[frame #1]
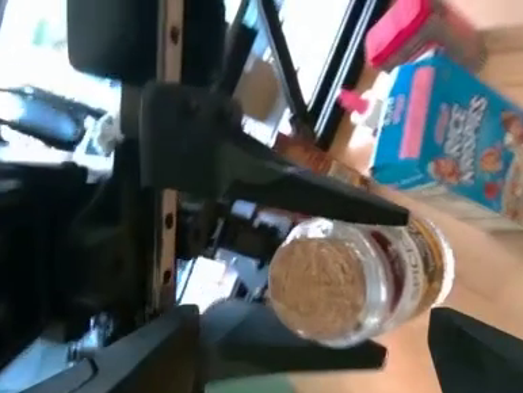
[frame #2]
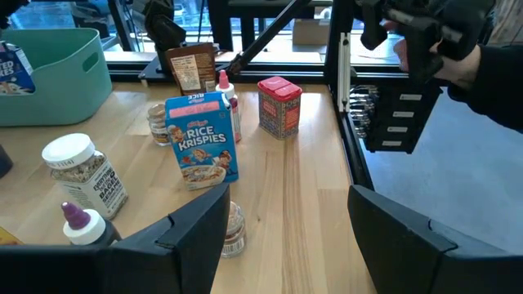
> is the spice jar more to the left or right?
left
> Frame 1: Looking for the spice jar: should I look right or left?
right
